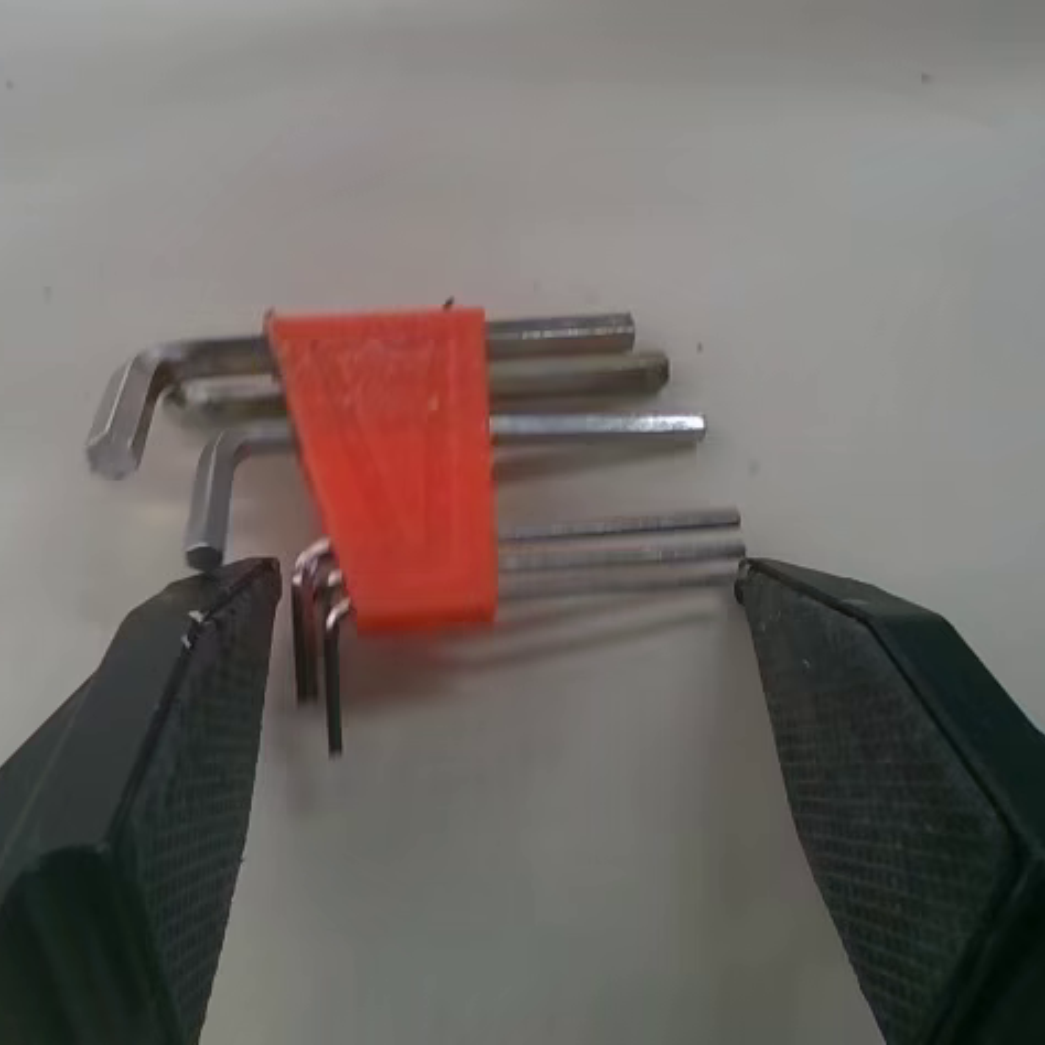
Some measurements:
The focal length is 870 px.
- the orange block grip opening: 0.8 inches
- the hex key holder near column 115, row 439 distance from lens: 4.0 inches
- real distance the hex key holder near column 115, row 439 to the orange block near column 386, row 389: 1.3 inches
- camera range to the orange block: 4.0 inches
